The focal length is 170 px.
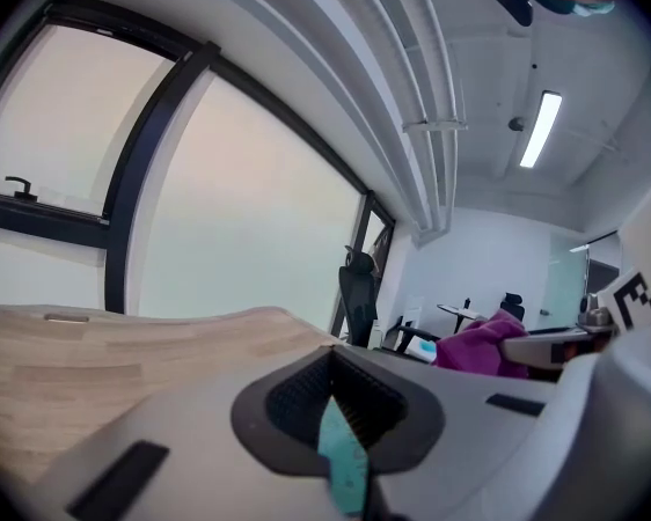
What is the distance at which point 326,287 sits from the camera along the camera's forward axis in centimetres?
153.5

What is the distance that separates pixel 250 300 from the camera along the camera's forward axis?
96.3 centimetres

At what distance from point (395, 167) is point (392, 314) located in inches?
73.18

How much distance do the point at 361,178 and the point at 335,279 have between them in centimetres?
98.7

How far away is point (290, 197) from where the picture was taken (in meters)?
1.058

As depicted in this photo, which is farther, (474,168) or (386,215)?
(474,168)

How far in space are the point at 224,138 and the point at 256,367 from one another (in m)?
0.941

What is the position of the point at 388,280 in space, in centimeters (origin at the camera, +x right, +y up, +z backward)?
(88.4, -28.4, -235.0)

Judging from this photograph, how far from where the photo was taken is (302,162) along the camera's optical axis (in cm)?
107.7

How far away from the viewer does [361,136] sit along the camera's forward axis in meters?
0.942

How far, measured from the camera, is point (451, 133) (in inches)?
35.40

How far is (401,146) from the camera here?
1.228 m

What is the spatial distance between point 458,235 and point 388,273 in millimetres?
1610

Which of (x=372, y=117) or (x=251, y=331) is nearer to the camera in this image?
(x=251, y=331)

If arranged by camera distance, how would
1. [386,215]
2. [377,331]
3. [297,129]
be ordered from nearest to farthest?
1. [377,331]
2. [297,129]
3. [386,215]

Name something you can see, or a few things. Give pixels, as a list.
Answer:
- book (345, 459)

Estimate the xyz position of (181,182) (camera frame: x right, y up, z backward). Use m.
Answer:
(-0.608, 0.331, -0.581)

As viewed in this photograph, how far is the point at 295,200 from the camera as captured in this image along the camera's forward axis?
1102 millimetres
